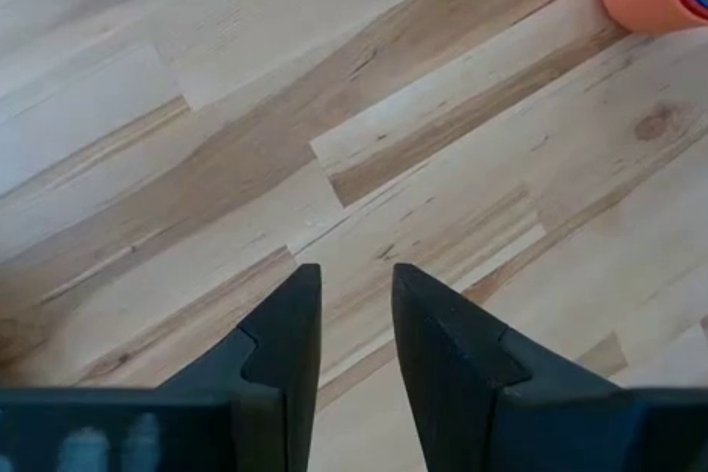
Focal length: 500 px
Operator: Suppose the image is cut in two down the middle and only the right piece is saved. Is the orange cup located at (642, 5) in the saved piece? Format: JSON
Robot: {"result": "yes"}
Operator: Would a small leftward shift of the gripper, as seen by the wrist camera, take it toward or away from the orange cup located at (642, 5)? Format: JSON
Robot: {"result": "away from"}
